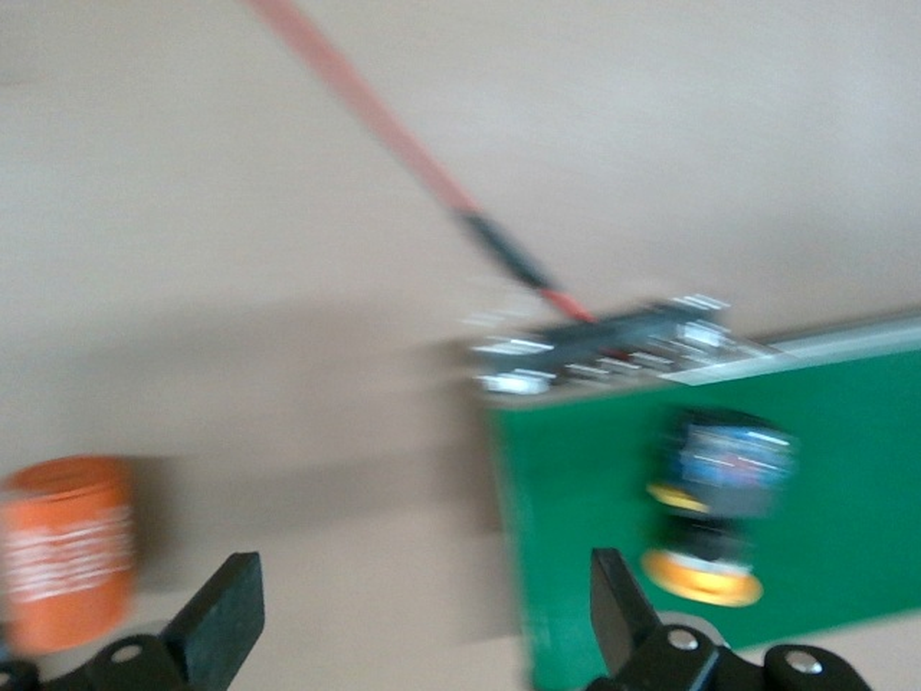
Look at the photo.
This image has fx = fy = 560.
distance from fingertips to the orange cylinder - 0.202 meters
